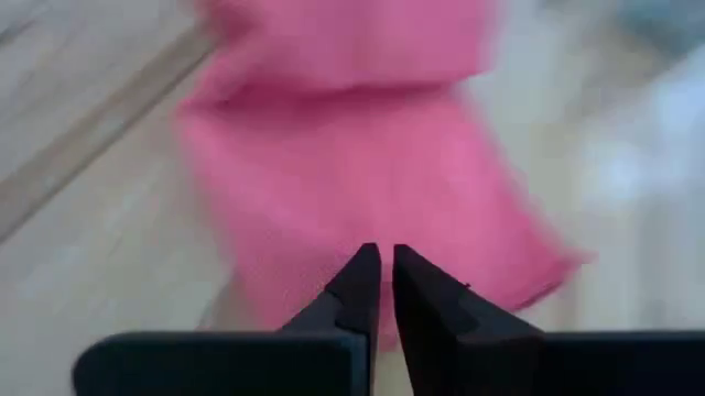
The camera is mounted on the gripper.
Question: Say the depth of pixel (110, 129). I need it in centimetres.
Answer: 15.8 centimetres.

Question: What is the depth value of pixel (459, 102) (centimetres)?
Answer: 21.8 centimetres.

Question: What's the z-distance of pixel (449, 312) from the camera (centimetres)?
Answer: 6.5 centimetres.

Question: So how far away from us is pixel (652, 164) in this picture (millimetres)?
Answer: 260 millimetres.

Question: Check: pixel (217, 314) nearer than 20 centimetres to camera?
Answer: Yes.

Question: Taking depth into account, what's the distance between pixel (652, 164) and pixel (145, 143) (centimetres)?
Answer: 32.9 centimetres.

